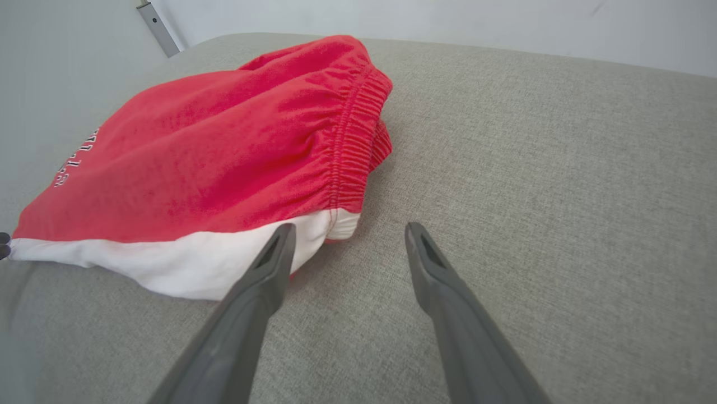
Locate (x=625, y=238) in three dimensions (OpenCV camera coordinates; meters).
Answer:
(0.122, 0.017, 0.120)

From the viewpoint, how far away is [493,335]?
0.203ft

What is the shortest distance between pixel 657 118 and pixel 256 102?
0.800ft

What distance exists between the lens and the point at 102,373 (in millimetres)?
137

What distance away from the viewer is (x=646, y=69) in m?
0.208

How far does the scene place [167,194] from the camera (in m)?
0.138

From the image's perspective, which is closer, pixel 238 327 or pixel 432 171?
pixel 238 327

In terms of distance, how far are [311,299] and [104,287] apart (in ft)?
0.471

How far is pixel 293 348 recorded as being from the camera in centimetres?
12.1

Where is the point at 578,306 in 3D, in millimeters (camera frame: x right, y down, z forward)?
(89, 42, 107)

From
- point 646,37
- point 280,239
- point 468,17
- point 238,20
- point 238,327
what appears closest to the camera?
point 238,327

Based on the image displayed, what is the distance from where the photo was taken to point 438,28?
43.4cm

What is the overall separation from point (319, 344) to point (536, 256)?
105 mm

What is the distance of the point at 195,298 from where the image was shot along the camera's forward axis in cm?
12.6

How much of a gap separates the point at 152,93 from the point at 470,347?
0.753ft

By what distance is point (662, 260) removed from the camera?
111 mm

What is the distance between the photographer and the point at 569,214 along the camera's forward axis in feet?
0.433

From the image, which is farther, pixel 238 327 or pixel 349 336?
pixel 349 336

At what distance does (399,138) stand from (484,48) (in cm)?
17.5

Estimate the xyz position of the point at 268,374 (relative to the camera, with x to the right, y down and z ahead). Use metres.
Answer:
(-0.039, 0.075, 0.117)

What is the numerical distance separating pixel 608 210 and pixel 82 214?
0.283 metres

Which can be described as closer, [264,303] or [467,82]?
[264,303]

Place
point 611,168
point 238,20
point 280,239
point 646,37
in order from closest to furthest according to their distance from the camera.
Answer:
point 280,239, point 611,168, point 646,37, point 238,20
